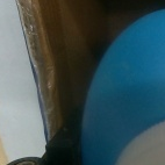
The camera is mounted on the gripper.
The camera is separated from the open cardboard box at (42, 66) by 3.8 inches.
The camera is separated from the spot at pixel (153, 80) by 3.0 inches.
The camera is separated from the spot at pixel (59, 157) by 3.5 inches.
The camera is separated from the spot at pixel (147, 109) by 3.0 inches.
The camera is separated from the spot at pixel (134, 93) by 3.1 inches.
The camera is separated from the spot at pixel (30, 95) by 11.4 inches.
